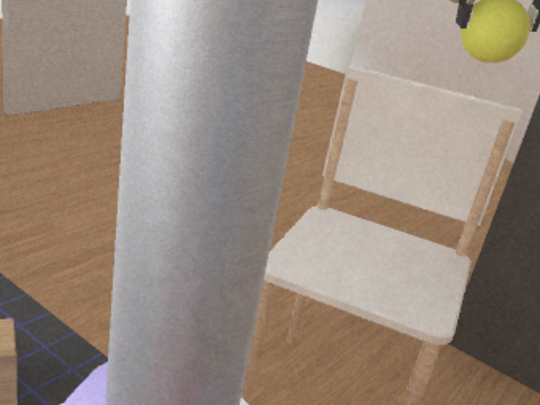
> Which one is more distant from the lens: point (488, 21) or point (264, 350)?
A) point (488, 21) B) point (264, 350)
B
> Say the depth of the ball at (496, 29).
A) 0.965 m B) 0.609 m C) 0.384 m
B
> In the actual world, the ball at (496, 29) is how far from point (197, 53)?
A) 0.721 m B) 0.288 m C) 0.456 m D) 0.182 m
C
